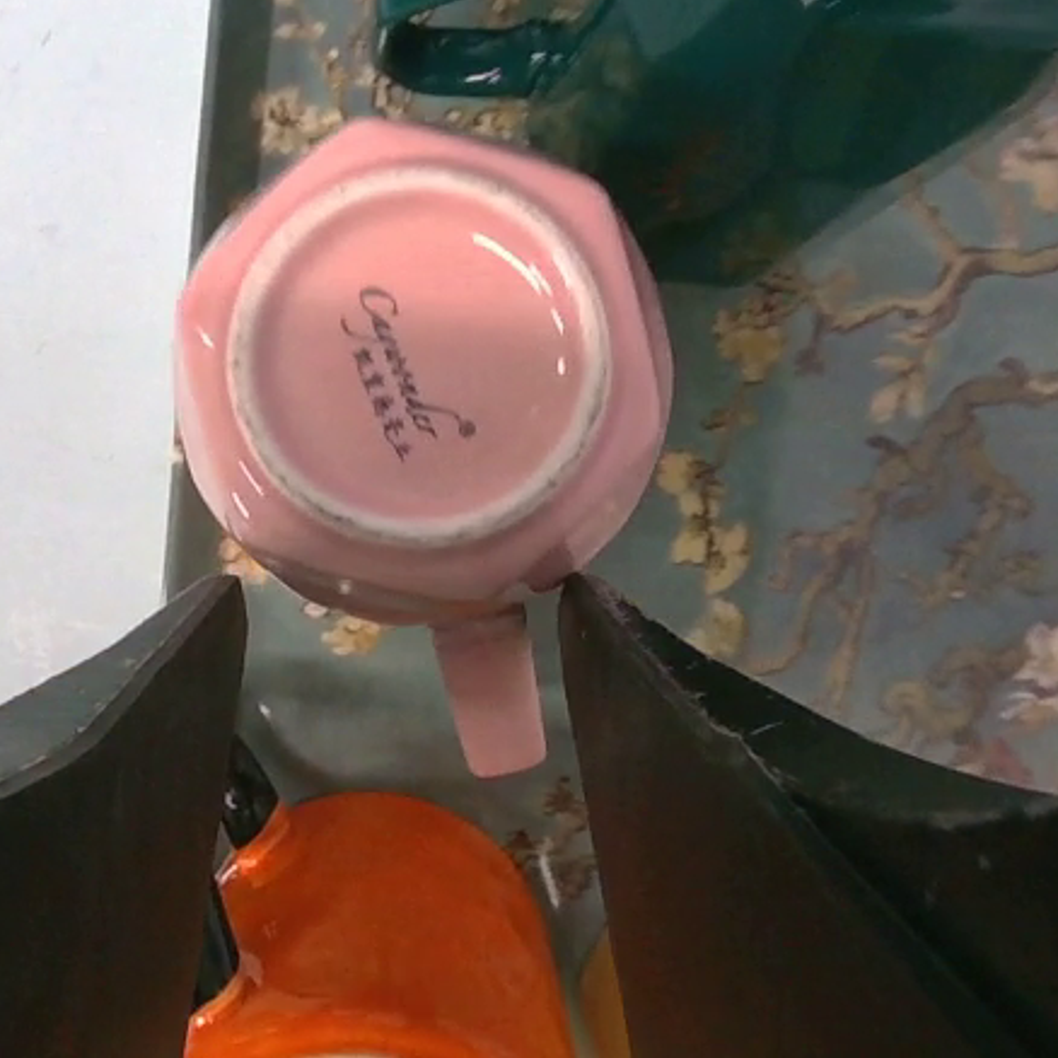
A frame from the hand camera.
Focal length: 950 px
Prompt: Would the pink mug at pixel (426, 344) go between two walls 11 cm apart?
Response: yes

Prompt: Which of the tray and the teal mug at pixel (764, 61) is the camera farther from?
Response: the tray

